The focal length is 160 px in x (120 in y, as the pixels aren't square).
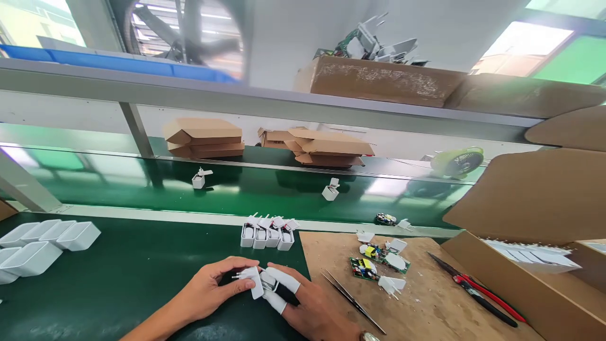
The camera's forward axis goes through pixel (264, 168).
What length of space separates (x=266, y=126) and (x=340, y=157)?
4.335ft

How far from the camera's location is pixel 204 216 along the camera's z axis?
0.45 m

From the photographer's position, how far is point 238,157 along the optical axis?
3.266 ft

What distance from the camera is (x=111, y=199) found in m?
0.54

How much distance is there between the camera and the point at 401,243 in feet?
1.36

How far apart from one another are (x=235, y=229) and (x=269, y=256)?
13.2 cm

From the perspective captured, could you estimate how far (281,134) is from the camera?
1.78 meters

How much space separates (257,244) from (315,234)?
0.18 m

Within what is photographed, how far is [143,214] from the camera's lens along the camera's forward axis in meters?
0.43

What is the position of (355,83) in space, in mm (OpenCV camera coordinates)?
(154, -191, 266)

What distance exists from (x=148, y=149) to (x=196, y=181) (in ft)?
1.38

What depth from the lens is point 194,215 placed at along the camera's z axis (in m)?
0.46

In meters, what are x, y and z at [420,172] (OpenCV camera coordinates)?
(1.082, 0.035, 1.088)

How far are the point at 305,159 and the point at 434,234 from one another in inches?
23.70

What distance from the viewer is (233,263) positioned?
0.28m

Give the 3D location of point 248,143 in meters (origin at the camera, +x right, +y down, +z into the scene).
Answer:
(-0.212, -0.486, 2.264)

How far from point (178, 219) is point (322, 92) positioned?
520 millimetres

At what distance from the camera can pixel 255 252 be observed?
41.7cm
